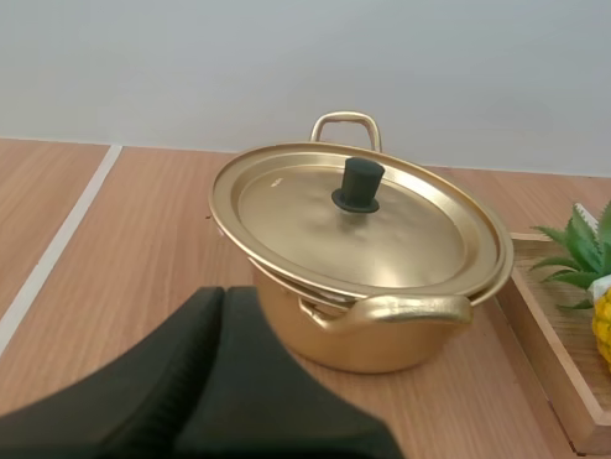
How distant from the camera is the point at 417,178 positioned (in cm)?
33.3

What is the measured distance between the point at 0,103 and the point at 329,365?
406 mm

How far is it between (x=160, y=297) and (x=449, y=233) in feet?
0.61

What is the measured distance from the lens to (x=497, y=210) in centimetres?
44.6

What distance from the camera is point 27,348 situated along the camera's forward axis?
0.27 meters

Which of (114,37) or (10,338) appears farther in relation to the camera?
(114,37)

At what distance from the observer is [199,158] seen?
472mm

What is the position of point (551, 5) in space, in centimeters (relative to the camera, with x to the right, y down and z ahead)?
(21.5, -19.6, 41.6)

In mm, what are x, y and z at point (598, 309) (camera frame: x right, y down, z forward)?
(170, 46, 287)

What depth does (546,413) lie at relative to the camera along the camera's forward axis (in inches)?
10.79

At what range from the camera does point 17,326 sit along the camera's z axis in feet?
0.92

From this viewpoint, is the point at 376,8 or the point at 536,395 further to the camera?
the point at 376,8

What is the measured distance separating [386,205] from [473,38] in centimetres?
23.6

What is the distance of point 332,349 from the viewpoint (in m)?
0.26

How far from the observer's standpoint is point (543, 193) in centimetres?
48.3

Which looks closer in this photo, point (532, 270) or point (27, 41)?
point (532, 270)

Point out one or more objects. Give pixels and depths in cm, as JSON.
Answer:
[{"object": "lid", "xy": [417, 240], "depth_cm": 26.5}]

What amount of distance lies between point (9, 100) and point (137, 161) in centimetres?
13.8
